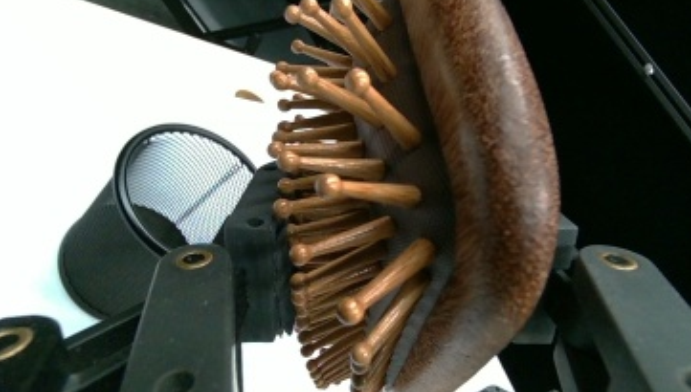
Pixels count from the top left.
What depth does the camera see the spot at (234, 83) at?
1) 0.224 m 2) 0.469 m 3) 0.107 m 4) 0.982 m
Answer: 2
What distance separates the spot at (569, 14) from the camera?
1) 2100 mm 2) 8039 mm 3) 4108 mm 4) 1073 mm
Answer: 4
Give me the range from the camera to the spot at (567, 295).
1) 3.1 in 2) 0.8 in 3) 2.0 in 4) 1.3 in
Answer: 1
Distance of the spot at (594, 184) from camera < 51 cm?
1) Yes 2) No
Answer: 2
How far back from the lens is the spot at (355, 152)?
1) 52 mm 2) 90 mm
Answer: 2
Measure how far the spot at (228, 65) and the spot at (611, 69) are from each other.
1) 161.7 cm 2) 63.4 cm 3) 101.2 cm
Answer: 3
